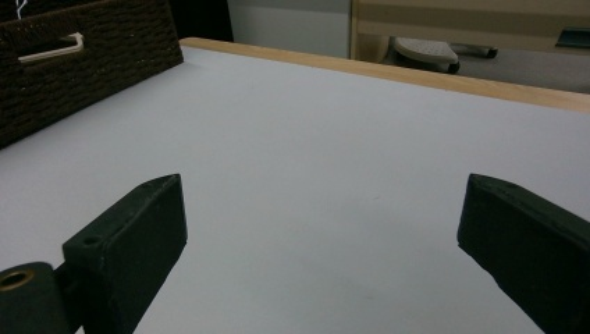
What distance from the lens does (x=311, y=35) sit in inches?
60.93

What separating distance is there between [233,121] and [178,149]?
7.4 cm

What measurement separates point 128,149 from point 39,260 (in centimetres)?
14.6

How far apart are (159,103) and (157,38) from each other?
0.137 metres

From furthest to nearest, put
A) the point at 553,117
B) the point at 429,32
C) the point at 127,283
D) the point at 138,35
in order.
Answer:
the point at 429,32, the point at 138,35, the point at 553,117, the point at 127,283

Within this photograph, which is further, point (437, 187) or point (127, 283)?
point (437, 187)

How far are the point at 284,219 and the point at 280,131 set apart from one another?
130 mm

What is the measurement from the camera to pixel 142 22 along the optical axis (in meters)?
0.460

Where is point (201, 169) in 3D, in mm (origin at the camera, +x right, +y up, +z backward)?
(-95, -2, -308)

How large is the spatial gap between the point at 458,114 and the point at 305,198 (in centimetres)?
21.2

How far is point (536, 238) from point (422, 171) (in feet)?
0.723

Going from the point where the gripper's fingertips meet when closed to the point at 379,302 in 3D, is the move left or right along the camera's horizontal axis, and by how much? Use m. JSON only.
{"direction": "right", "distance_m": 0.045}

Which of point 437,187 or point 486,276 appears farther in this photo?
point 437,187

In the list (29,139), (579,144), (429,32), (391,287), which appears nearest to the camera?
(391,287)

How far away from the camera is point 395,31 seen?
4.521 ft

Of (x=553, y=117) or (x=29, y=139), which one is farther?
(x=29, y=139)

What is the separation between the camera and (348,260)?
0.215 meters

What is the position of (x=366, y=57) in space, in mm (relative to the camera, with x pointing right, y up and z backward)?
(399, 602, -1667)

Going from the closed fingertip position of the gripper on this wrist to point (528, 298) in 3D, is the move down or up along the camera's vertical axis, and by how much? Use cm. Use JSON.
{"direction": "down", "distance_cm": 2.5}

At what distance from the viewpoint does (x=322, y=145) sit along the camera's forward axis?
1.056ft

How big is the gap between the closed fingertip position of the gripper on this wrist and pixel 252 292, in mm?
126

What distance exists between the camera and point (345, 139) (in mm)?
326

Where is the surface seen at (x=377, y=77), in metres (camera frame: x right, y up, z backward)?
(0.128, 0.137, -0.463)

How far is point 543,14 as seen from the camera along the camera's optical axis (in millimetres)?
1068

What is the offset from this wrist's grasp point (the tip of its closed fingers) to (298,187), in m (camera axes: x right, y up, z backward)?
(-0.005, -0.012, -0.164)

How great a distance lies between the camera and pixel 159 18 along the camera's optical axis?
1.572 ft

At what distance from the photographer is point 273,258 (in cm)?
22.2
